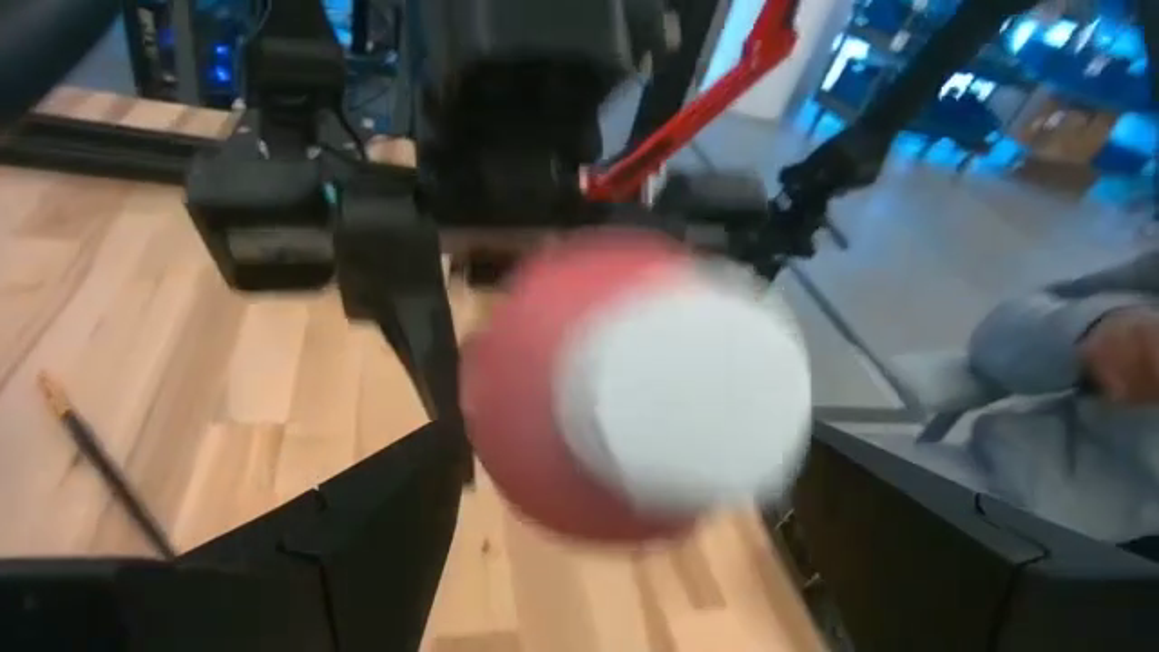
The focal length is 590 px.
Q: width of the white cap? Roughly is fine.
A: Approx. 32 mm.
